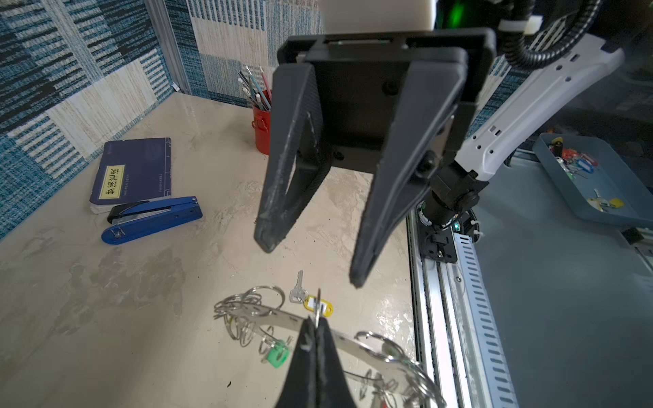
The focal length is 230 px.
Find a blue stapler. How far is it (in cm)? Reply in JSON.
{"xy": [139, 218], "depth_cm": 40.1}
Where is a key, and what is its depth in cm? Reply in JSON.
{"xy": [298, 293], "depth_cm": 38.4}
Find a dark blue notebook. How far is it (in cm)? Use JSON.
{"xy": [132, 177], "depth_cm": 47.9}
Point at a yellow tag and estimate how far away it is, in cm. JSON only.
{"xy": [112, 183], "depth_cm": 46.0}
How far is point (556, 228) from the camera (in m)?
0.531
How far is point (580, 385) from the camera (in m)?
0.348
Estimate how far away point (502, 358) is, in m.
0.358
